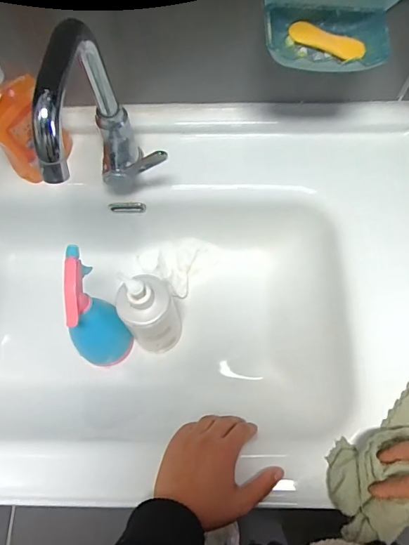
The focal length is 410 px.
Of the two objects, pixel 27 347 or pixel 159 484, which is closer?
pixel 159 484

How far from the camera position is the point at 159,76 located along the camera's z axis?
615mm

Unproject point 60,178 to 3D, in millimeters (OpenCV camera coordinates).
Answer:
(-123, -81, 352)

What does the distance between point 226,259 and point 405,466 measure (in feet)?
1.24

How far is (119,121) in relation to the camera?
19.76 inches

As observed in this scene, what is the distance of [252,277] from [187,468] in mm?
314

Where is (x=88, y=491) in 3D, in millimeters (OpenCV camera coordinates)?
(-187, 353, 663)

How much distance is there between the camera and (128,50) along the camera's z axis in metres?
0.57

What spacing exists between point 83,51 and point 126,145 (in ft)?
0.43

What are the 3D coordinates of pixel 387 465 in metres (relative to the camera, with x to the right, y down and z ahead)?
(0.183, 0.193, 0.411)

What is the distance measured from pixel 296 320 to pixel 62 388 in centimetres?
38.8

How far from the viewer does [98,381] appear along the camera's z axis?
2.258ft

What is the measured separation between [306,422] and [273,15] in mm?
522

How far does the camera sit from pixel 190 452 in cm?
43.3

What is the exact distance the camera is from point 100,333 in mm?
559

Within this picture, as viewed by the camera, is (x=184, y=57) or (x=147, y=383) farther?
(x=147, y=383)

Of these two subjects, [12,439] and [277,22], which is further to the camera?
[12,439]

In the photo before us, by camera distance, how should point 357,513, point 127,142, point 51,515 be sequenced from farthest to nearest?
point 51,515 > point 127,142 > point 357,513

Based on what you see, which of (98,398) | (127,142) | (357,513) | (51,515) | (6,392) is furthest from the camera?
(51,515)

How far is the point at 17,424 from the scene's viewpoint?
24.63 inches

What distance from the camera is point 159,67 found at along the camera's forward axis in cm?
61.1

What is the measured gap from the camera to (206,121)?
1.981ft

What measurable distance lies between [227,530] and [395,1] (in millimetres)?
1104
